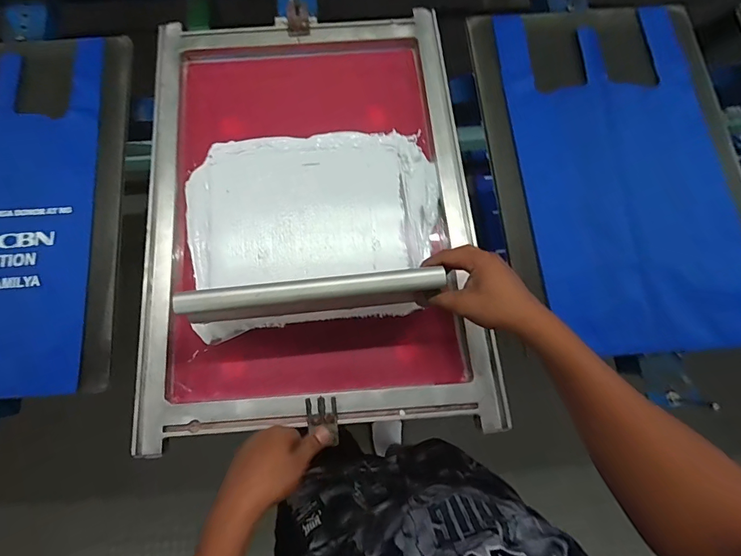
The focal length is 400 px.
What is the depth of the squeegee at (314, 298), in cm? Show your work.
Endpoints: (172, 310), (455, 282)
Real size ≈ 33.8 cm
Size in pixels = √((455 − 172)² + (310 − 282)²) = 284 px
Distance from the camera = focal length × real size / size in pixels = 400 × 33.8 / 284 = 47.6 cm
